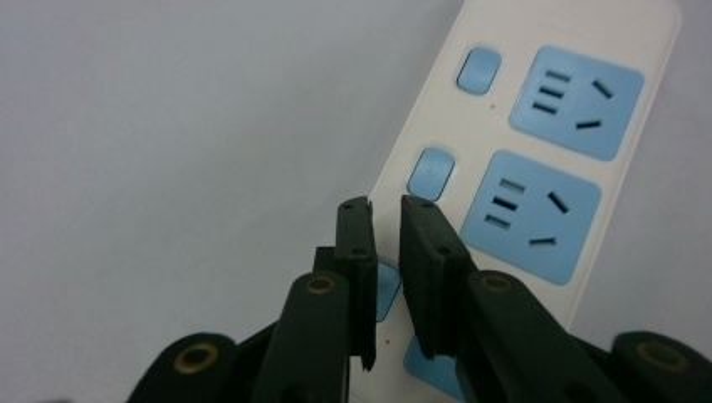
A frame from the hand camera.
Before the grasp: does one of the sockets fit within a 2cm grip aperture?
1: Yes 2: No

2

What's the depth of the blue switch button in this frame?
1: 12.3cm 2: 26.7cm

1

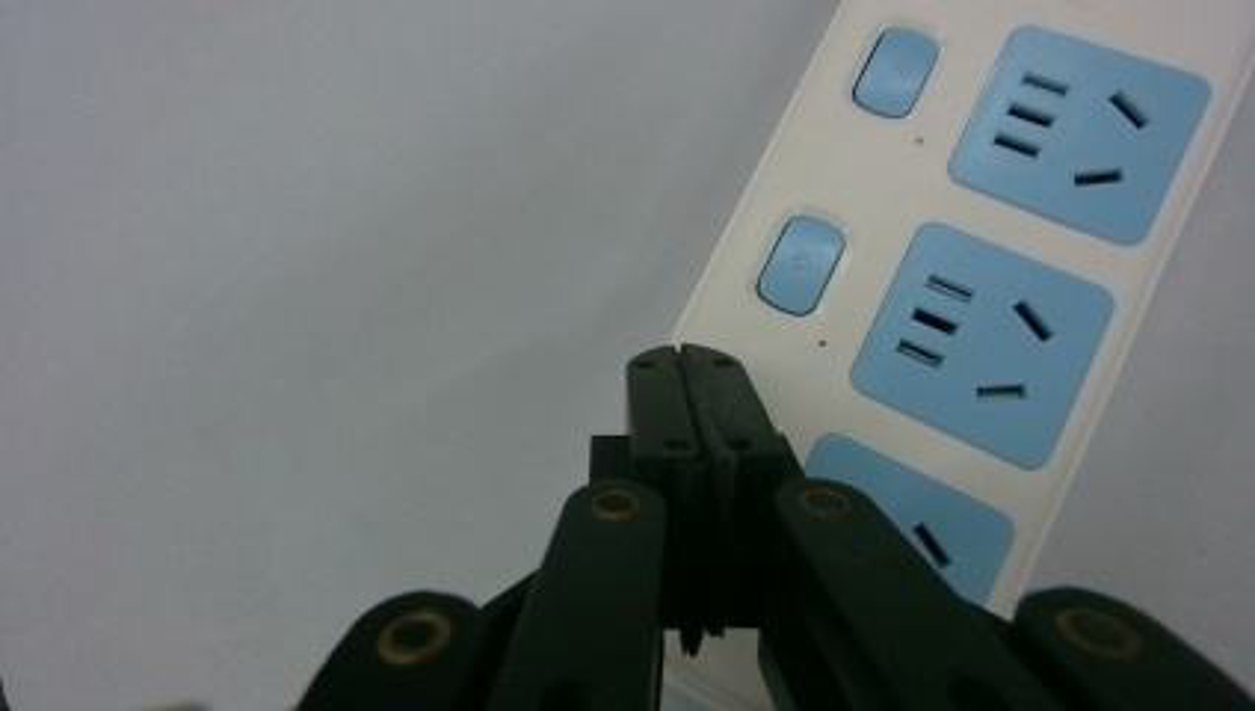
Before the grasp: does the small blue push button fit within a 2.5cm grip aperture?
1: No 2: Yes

2

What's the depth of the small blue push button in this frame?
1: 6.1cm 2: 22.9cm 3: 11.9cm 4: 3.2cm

3

